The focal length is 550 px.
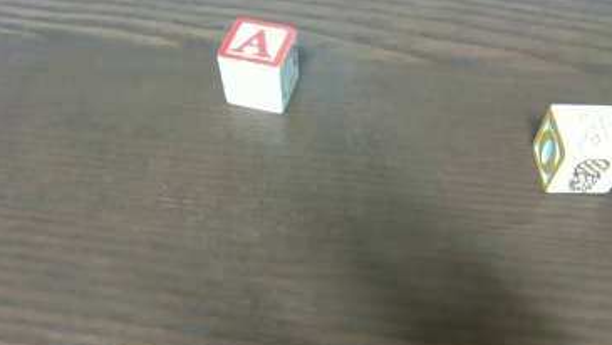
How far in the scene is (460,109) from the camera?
274 mm

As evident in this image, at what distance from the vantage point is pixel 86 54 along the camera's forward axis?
306 mm

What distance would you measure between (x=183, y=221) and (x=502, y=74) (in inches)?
7.19

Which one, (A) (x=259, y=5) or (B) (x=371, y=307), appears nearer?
(B) (x=371, y=307)

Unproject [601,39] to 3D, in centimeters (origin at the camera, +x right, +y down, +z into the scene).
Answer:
(17.6, -8.0, 30.6)

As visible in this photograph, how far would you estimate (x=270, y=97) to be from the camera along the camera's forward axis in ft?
0.881

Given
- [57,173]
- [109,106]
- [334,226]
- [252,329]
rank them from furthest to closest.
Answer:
1. [109,106]
2. [57,173]
3. [334,226]
4. [252,329]

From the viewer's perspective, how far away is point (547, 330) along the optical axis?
0.202m

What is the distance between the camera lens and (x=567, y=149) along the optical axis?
0.220 m

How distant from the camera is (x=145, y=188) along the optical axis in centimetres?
25.1

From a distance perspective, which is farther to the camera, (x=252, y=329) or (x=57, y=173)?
(x=57, y=173)

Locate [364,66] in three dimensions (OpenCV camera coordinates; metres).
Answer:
(0.033, -0.057, 0.295)

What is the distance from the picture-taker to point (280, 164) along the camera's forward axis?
0.256 metres

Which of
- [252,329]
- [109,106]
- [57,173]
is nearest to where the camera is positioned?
[252,329]

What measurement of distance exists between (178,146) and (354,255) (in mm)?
100

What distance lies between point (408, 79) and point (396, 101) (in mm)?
18

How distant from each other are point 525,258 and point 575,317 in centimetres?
3.1

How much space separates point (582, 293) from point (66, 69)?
27.2cm

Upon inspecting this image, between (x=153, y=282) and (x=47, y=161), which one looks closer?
(x=153, y=282)

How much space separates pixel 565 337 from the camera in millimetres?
199

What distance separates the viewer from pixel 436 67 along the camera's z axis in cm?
29.3

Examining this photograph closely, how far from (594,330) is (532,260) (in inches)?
1.45

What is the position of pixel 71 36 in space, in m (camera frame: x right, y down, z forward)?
(-0.126, -0.074, 0.316)
